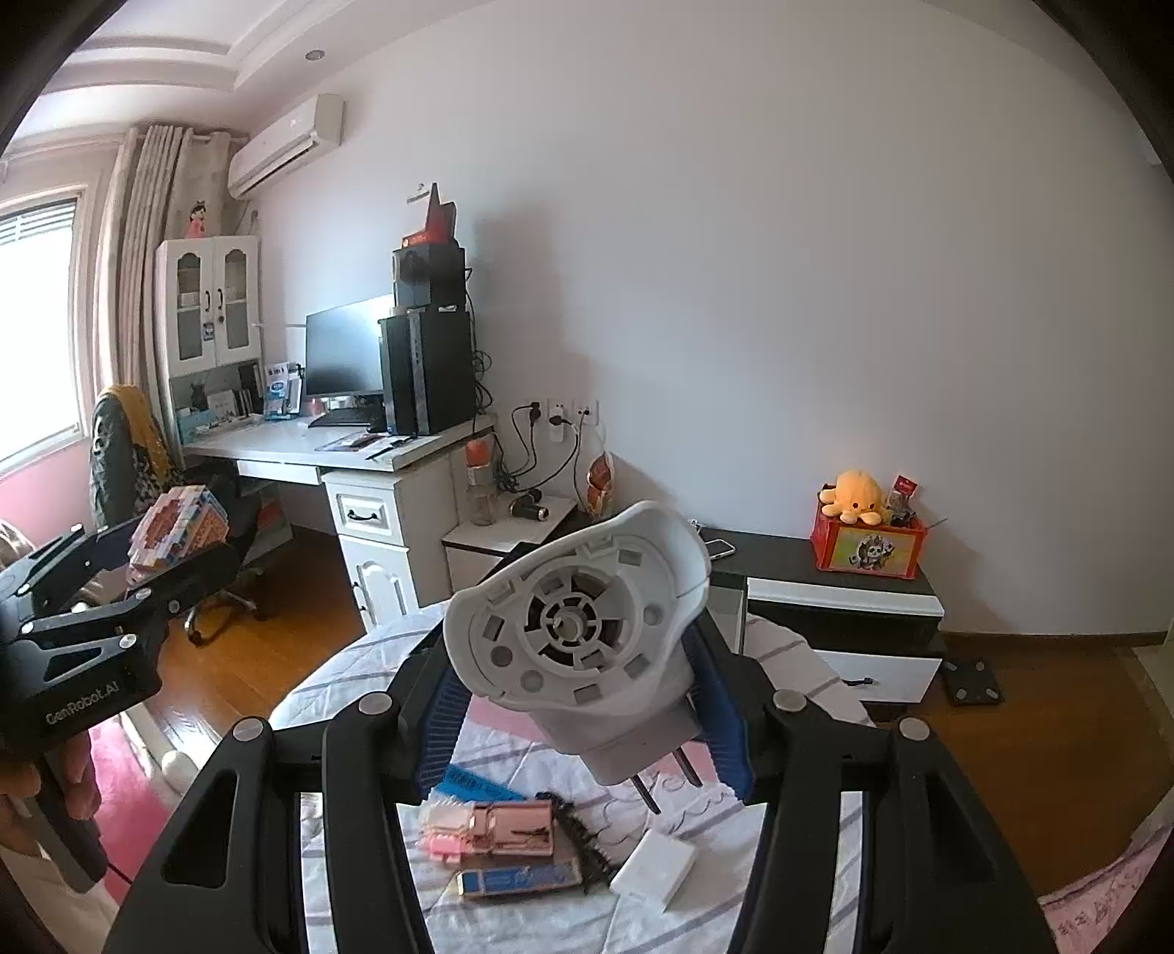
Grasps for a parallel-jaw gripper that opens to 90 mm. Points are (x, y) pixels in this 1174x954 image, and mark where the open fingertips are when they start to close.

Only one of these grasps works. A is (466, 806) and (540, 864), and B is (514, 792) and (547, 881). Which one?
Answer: B

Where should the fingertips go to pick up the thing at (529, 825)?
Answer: [[479, 869], [489, 800]]

